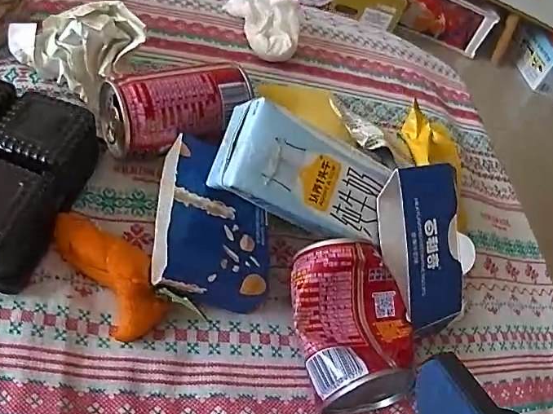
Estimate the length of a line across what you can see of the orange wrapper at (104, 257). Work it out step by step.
Real span ≈ 7.2 cm
Opposite edges: (75, 212), (152, 331)
Span in the image = √((152 − 75)² + (331 − 212)²) = 142 px
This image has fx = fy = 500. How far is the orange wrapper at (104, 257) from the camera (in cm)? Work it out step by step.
Distance from the camera = focal length × real span / span in the image = 500 × 7.2 / 142 = 25.4 cm
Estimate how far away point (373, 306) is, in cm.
25.2
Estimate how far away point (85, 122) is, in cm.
27.0
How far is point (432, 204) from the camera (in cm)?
26.1
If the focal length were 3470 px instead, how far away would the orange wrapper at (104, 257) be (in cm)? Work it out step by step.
Distance from the camera = focal length × real span / span in the image = 3470 × 7.2 / 142 = 175.9 cm
